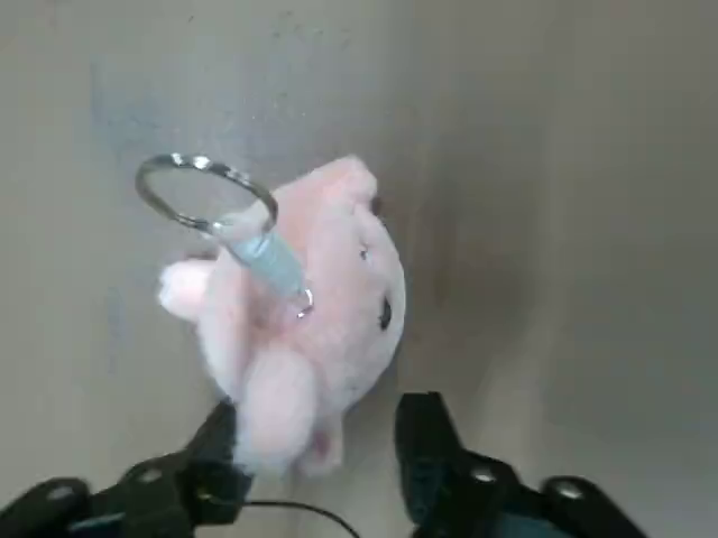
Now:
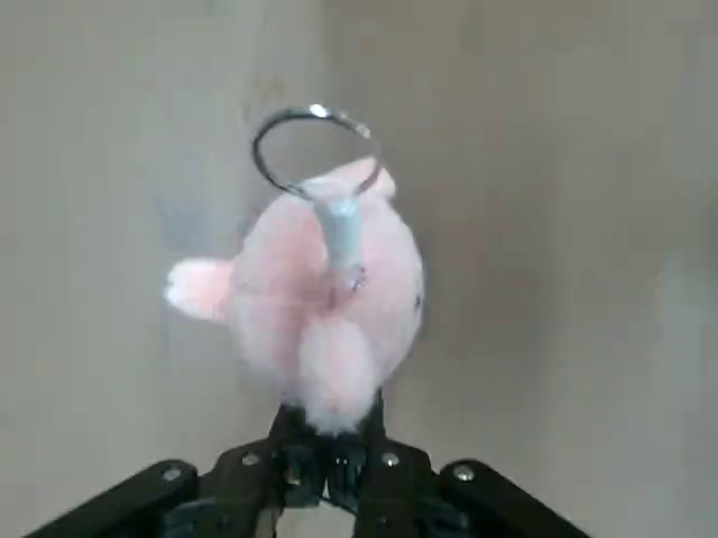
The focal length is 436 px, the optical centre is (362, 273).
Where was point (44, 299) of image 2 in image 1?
out of view
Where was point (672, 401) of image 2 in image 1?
out of view
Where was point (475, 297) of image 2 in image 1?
[619, 273]
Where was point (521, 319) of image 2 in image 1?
[695, 314]
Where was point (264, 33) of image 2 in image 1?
out of view
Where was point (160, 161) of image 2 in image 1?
[94, 21]
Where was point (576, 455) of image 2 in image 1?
out of view
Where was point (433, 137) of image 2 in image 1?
out of view
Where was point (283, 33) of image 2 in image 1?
out of view
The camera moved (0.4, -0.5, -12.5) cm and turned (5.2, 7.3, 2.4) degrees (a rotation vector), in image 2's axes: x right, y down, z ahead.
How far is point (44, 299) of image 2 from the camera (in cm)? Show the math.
Same point in image 1: out of view, so can't triangulate
Estimated depth ≈ 27.9 cm
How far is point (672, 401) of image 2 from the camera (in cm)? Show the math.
Same point in image 1: out of view, so can't triangulate
Estimated depth ≈ 36.6 cm
